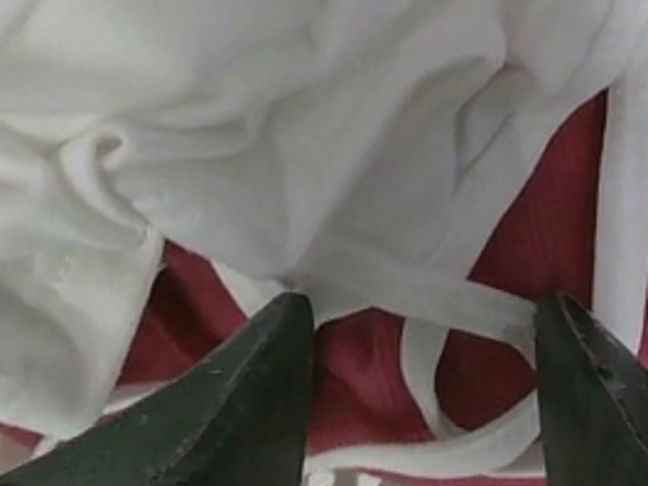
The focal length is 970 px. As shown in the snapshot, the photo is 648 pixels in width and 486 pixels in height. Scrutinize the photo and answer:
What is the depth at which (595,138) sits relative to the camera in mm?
137

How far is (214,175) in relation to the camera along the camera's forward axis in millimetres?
127

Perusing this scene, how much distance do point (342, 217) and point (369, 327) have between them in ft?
0.091

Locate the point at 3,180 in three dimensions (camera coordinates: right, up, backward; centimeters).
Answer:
(-3.9, 0.8, -12.4)

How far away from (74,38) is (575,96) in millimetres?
65

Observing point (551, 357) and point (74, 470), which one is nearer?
point (74, 470)

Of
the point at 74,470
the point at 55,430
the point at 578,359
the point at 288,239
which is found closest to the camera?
the point at 74,470

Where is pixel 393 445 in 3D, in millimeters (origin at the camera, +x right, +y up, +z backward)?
(12, -33, -158)

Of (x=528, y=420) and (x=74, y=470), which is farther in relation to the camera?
(x=528, y=420)

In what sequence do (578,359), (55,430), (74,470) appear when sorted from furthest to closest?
(55,430) > (578,359) > (74,470)

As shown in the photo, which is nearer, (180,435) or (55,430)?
(180,435)

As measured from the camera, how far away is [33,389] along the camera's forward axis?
149mm

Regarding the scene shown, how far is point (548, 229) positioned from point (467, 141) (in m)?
0.020

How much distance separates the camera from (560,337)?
12.1cm

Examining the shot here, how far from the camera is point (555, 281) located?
0.477 ft

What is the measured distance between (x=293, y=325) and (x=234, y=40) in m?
0.038

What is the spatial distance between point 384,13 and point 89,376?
7.3cm

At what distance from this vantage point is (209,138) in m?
0.124

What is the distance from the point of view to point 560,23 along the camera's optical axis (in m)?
0.120

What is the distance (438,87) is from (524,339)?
1.79 inches

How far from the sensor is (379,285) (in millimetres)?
143

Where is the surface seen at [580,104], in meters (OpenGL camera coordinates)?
(0.037, 0.020, -0.134)

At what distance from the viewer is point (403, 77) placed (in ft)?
0.402
